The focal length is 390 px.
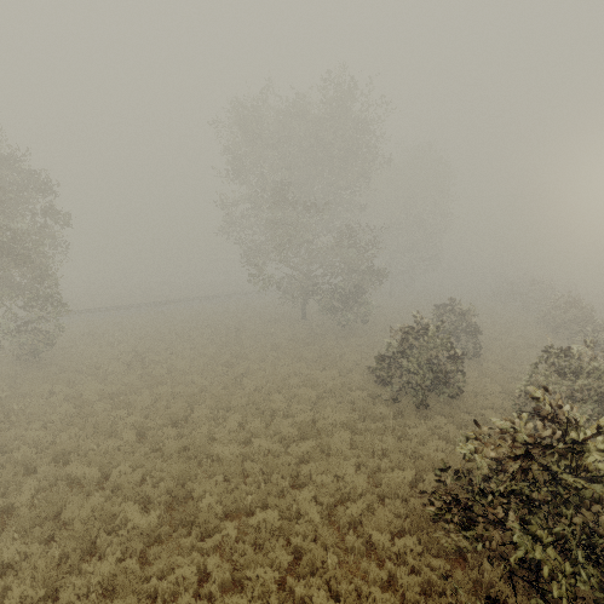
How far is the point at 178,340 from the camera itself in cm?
2605

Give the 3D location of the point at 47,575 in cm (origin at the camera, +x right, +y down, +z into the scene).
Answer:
(-455, 492, 674)

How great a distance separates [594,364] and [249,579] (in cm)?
1074

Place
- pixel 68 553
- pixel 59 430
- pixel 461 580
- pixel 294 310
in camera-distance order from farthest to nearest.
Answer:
pixel 294 310 → pixel 59 430 → pixel 68 553 → pixel 461 580

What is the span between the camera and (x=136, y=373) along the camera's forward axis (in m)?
18.4

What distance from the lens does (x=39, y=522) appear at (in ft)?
27.6

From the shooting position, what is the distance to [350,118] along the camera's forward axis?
2581 centimetres

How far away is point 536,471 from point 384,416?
8708 mm

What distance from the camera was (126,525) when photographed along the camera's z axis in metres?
8.54

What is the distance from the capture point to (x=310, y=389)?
1581 centimetres

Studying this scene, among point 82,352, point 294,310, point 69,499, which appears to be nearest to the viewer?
point 69,499

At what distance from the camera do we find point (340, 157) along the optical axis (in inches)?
1034

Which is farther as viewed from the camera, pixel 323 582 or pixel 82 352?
pixel 82 352

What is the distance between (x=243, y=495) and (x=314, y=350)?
558 inches

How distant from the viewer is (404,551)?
25.3ft

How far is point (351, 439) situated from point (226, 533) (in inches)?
231

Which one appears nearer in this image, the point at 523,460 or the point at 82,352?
the point at 523,460

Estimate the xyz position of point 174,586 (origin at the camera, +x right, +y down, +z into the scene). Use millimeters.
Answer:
(-2312, 5200, 6795)

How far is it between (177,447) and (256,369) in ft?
25.5

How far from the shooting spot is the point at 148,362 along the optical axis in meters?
20.2

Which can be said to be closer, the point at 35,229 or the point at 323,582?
the point at 323,582

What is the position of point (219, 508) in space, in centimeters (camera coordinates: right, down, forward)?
(-188, 477, 865)
